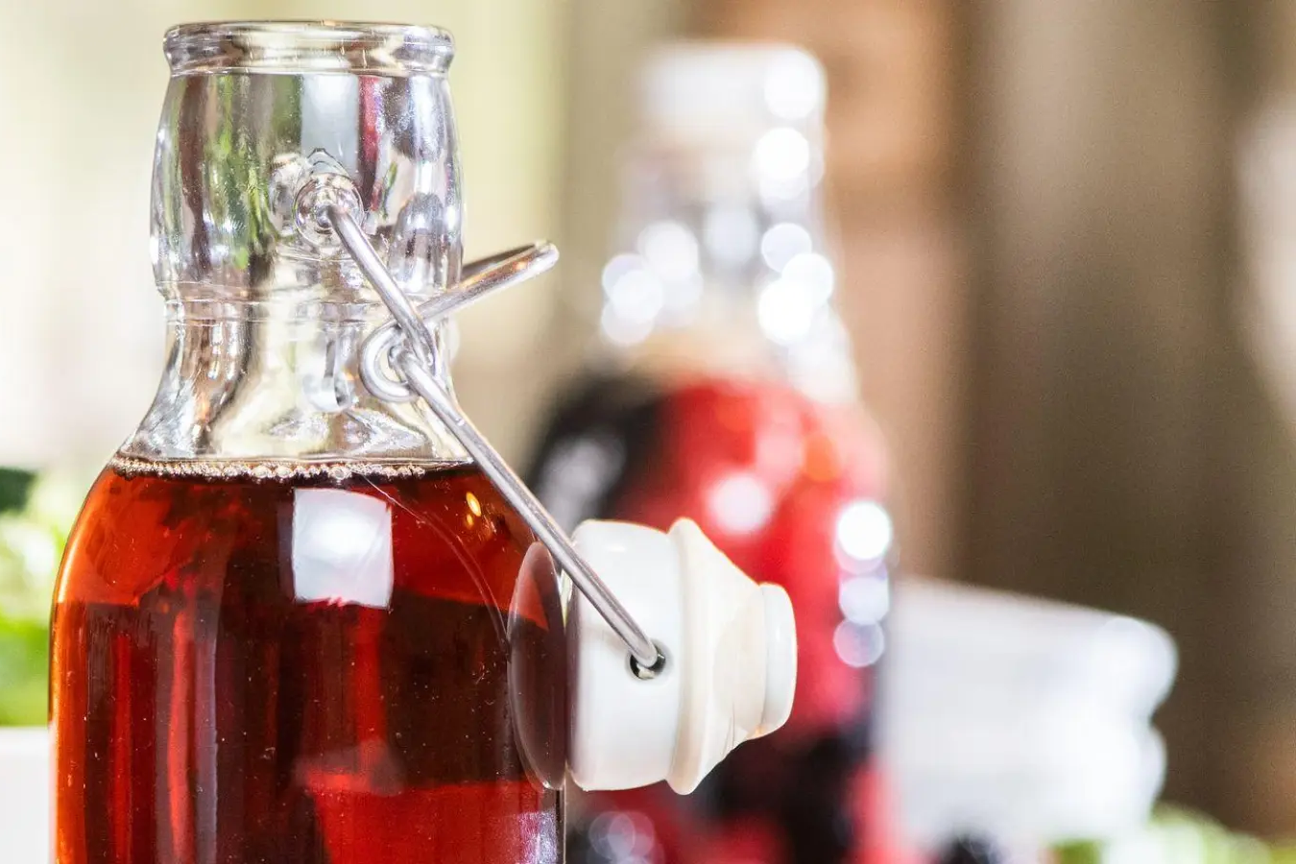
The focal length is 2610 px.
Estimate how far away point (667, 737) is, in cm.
28.5
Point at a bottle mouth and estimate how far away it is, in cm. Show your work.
Position in the image: (307, 46)
Endpoints: (166, 46), (451, 50)
Span in the image = √((451 - 166)² + (50 - 46)²) = 285 px
Physical span ≈ 3.2 cm
Distance = focal length × physical span / span in the image = 2610 × 3.2 / 285 = 29.3 cm
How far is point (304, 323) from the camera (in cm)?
29.8
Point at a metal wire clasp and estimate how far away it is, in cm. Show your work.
Position in the image: (424, 380)
Endpoints: (346, 196), (645, 675)
Span in the image = √((645 - 346)² + (675 - 196)²) = 565 px
Physical span ≈ 6.3 cm
Distance = focal length × physical span / span in the image = 2610 × 6.3 / 565 = 29.1 cm
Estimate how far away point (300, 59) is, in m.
0.286
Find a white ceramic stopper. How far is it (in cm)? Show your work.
Position in the image: (696, 649)
Endpoints: (656, 781), (693, 523)
Span in the image = √((693 - 656)² + (781 - 523)²) = 261 px
Physical span ≈ 2.9 cm
Distance = focal length × physical span / span in the image = 2610 × 2.9 / 261 = 29.0 cm
